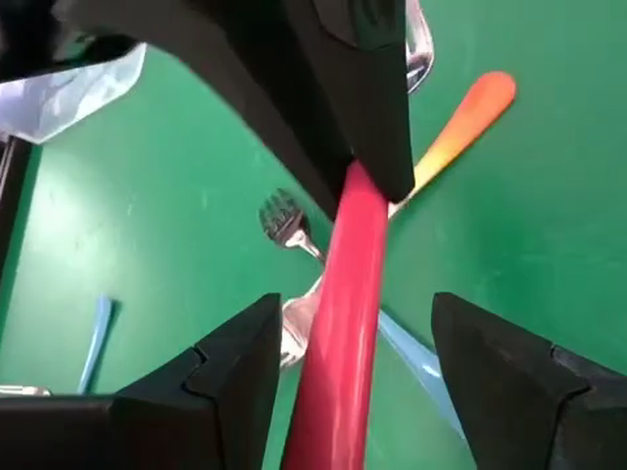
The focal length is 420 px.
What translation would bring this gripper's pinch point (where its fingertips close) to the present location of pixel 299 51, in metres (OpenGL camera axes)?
(-0.015, 0.067, 0.000)

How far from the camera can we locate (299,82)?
0.10 meters

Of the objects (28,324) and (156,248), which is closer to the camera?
(156,248)

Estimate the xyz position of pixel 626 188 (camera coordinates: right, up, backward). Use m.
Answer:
(0.116, 0.017, -0.154)

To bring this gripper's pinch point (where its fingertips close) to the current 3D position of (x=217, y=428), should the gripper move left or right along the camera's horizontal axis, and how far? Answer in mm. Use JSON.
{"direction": "left", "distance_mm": 25}

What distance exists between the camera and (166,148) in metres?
0.33

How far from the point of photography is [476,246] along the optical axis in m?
0.18

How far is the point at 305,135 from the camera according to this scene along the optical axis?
101mm

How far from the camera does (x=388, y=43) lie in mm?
92

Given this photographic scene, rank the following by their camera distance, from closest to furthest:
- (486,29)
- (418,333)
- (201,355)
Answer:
(201,355), (418,333), (486,29)

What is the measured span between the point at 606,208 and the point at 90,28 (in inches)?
6.84

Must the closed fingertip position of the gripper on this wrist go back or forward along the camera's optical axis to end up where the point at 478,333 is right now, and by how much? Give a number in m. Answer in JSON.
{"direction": "back", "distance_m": 0.029}

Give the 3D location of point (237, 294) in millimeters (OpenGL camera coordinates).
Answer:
(-42, -33, -237)

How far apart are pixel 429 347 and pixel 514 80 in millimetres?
128

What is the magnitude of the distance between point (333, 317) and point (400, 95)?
5.3 cm

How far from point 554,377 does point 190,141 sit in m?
0.30

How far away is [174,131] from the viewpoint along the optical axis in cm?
33.1

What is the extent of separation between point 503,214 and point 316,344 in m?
0.12

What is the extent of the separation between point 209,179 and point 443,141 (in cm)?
15.8

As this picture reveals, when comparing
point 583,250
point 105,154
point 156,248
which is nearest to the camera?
point 583,250

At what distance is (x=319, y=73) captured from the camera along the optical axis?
8.8 centimetres

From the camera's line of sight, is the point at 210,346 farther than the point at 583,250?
No

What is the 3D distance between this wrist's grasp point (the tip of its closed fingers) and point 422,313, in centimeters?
7.8

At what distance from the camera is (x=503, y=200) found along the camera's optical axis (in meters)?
0.18

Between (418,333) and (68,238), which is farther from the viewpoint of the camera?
(68,238)

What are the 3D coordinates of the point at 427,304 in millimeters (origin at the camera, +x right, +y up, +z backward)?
(48, -30, -178)

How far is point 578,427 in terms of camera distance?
5.5 centimetres
